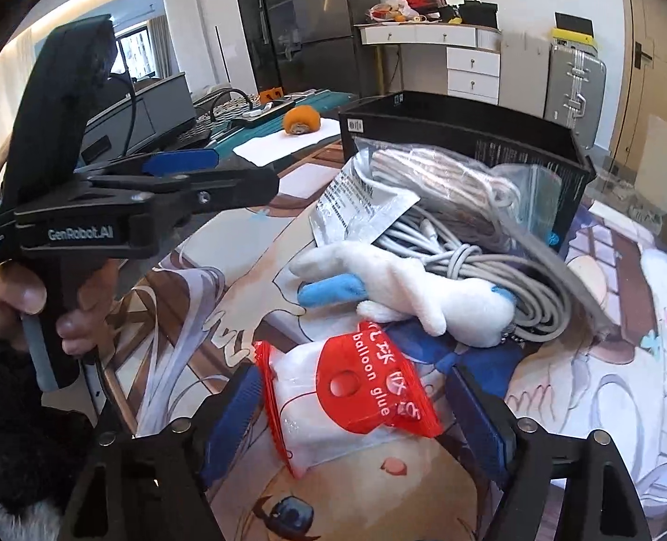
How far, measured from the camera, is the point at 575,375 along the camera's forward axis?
0.10m

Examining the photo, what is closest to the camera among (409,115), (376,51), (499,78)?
(409,115)

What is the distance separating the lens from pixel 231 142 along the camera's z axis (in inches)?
19.22

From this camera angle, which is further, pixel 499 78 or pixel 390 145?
pixel 499 78

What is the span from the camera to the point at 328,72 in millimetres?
1896

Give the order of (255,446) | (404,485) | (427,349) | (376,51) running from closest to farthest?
(404,485), (255,446), (427,349), (376,51)

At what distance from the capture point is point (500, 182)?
122mm

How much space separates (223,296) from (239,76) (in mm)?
3374

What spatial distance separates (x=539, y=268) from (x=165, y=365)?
20.3 cm

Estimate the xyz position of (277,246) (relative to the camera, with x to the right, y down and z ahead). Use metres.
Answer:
(-0.041, -0.018, 0.204)

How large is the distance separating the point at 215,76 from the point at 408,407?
384.0cm

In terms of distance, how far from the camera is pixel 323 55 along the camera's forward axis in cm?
178.9

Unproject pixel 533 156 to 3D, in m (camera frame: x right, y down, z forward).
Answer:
(0.112, -0.069, 0.125)

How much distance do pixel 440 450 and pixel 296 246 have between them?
15.5 cm

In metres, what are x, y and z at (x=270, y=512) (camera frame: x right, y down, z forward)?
(-0.029, 0.099, 0.084)

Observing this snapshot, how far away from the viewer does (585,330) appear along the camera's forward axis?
11.5 centimetres

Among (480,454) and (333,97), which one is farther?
(333,97)

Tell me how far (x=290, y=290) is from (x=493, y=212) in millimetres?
124

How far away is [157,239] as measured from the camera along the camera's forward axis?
0.249ft

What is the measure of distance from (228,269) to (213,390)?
0.300 feet

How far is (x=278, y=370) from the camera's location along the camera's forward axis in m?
0.12

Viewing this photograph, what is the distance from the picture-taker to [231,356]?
144 millimetres

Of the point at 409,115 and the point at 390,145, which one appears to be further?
the point at 409,115
